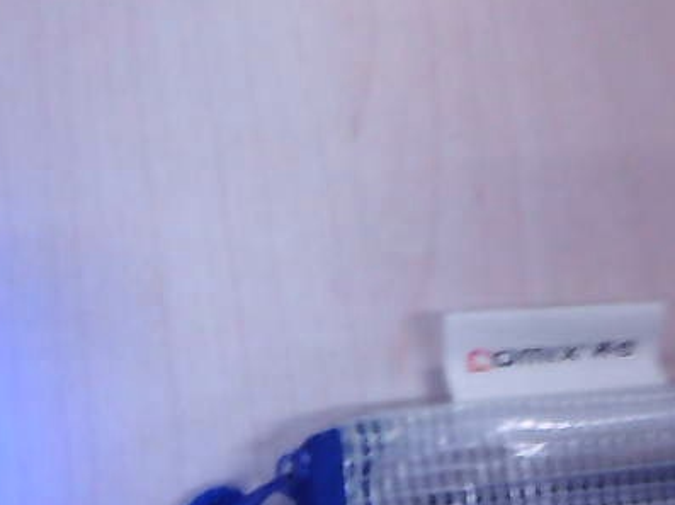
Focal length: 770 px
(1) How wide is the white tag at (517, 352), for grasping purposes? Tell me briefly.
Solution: The white tag at (517, 352): about 1.6 cm.
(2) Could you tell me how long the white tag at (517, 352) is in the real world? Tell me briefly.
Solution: 4.1 cm end to end.
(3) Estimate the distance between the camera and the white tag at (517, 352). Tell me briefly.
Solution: The camera is 14.6 cm from the white tag at (517, 352).
